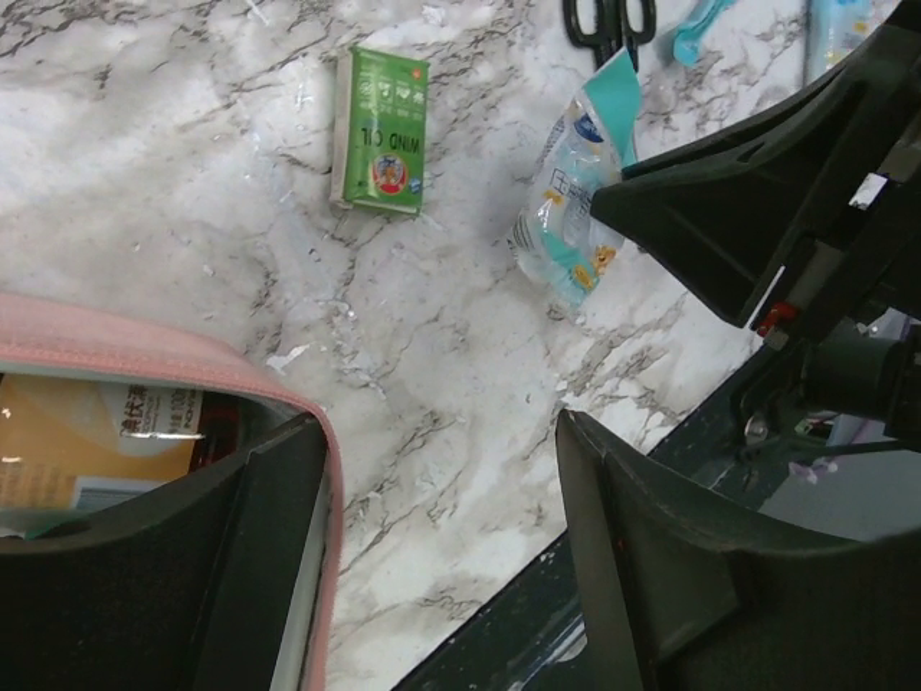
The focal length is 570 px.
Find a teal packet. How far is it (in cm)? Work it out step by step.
Position in the image: (564, 248)
Edge pixels: (549, 284), (633, 64)
Apparent span = √((633 - 549)² + (284 - 64)²) = 235 px
Physical span ≈ 8.9 cm
Depth = focal length × physical span / apparent span = 570 × 8.9 / 235 = 21.6 cm
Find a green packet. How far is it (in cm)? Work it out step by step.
Position in the image: (382, 89)
Edge pixels: (376, 207), (383, 53)
Apparent span = √((383 - 376)² + (207 - 53)²) = 154 px
Physical span ≈ 5.6 cm
Depth = focal length × physical span / apparent span = 570 × 5.6 / 154 = 20.7 cm
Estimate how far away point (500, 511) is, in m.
0.303
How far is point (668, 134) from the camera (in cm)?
33.1
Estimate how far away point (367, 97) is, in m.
0.205
